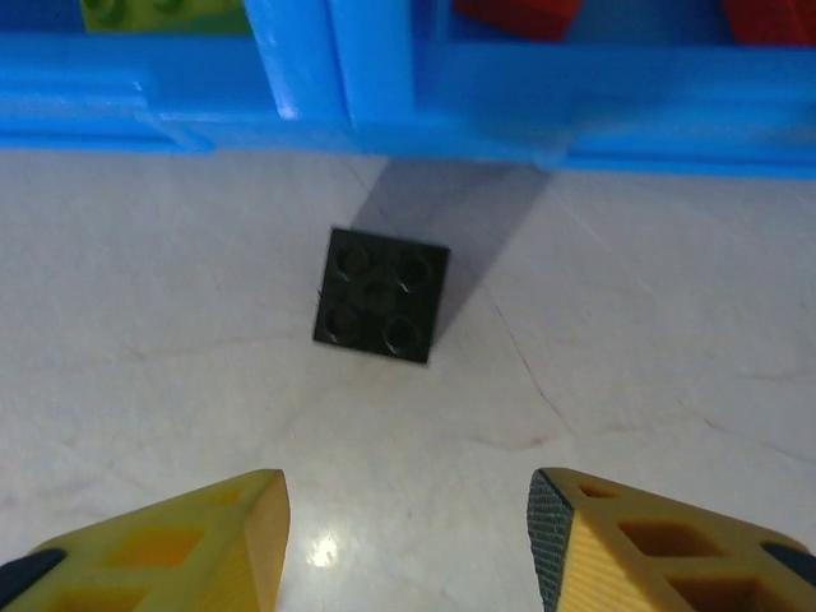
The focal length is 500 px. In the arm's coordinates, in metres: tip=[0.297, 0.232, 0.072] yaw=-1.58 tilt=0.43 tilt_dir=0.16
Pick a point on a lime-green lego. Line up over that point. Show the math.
Lime-green lego: pixel (180, 24)
Going straight down, the gripper lands at: (424, 416)
Gap right in the image ~ -0.060 m
Gap up in the image ~ 0.107 m
Image right, in the arm's axes = (cos(yaw), sin(yaw)) = (cos(-1.58), sin(-1.58)) = (-0.009, -1.000)
Image up, in the arm's axes = (-sin(yaw), cos(yaw)) = (1.000, -0.009)
Move = gap right * image right + gap up * image up = -0.060 * (-0.009, -1.000) + 0.107 * (1.000, -0.009) = (0.108, 0.059) m
New position = tip + move = (0.297, 0.232) + (0.108, 0.059) = (0.405, 0.291) m
Distance to move = sqrt(0.108**2 + 0.059**2) = 0.123 m
Lined up to begin with (within 0.02 m)? 0.123 >= 0.02, so no
